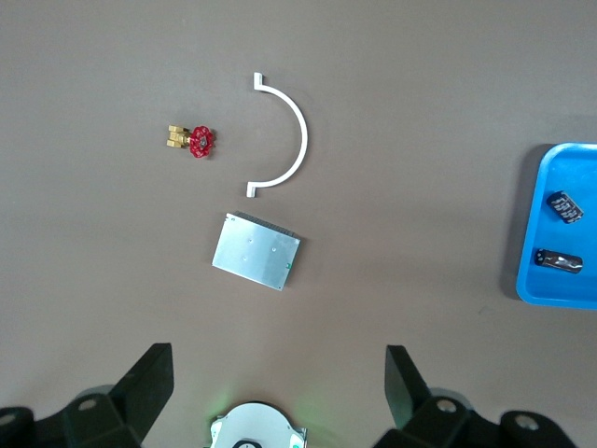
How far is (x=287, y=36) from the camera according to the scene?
569 millimetres

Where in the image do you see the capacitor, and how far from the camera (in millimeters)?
(558, 260), 577 millimeters

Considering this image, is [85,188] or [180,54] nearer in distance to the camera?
[180,54]

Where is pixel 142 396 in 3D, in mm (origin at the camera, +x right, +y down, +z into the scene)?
(-54, 58, 123)

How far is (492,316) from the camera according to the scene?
637 mm

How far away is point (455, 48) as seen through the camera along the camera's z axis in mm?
551

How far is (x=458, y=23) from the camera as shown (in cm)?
54.3

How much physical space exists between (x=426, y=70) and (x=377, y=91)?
8.1 centimetres

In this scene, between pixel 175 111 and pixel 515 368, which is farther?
pixel 515 368

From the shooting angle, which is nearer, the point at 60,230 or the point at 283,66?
the point at 283,66

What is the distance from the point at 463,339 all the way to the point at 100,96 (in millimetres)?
769

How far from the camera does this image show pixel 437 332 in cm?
65.1

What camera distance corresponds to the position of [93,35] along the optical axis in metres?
0.595

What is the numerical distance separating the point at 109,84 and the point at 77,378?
1.936 feet

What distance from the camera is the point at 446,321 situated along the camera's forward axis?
64.6 cm

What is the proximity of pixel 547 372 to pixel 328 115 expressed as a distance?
0.603 metres

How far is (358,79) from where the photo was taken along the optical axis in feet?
1.881

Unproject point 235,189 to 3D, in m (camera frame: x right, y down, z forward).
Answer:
(-0.115, -0.066, 0.630)
